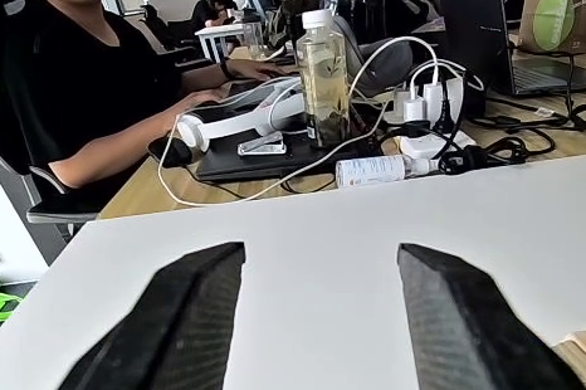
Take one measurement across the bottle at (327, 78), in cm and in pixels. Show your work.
Real size: about 6.0 cm
Edges: (303, 80), (346, 77)
Size in pixels = sqrt((346 - 303)^2 + (80 - 77)^2) = 43 px
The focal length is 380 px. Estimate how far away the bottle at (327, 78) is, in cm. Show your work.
Depth = focal length * real size / size in pixels = 380 * 6.0 / 43 = 53.0 cm
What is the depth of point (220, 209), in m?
0.499
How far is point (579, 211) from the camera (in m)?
0.403
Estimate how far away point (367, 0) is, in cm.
106.8
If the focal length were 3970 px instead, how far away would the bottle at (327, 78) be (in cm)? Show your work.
Depth = focal length * real size / size in pixels = 3970 * 6.0 / 43 = 554.0 cm
